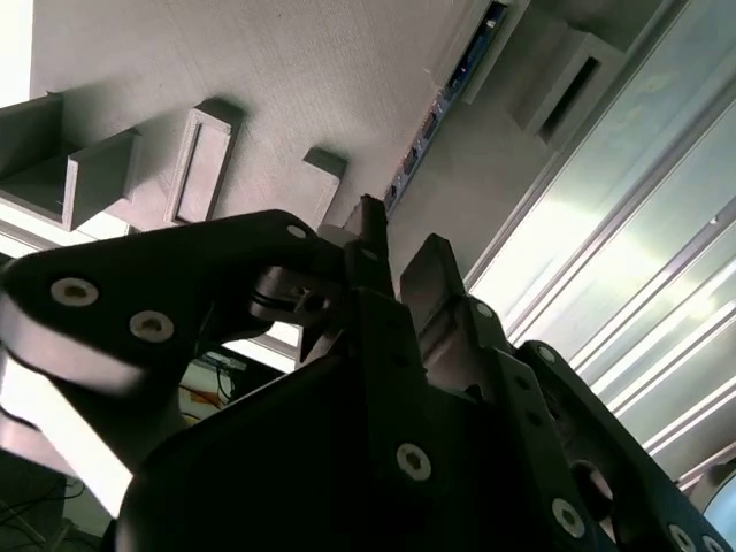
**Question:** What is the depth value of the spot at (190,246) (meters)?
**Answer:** about 0.092 meters

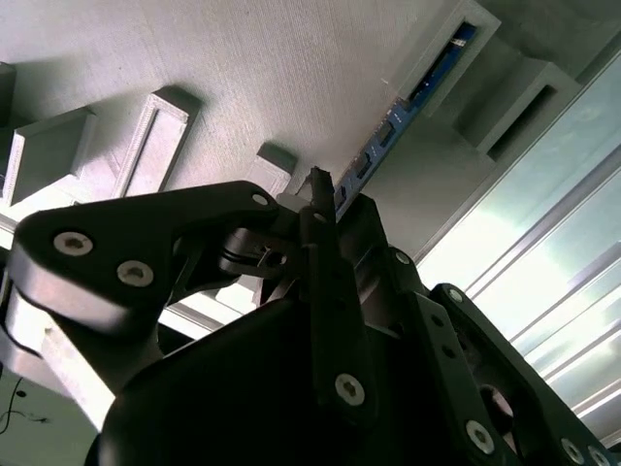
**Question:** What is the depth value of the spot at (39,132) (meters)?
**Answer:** about 0.139 meters

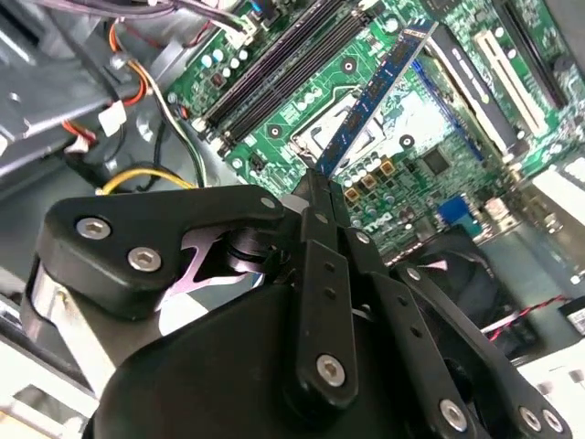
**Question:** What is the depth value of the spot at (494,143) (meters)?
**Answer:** about 0.215 meters

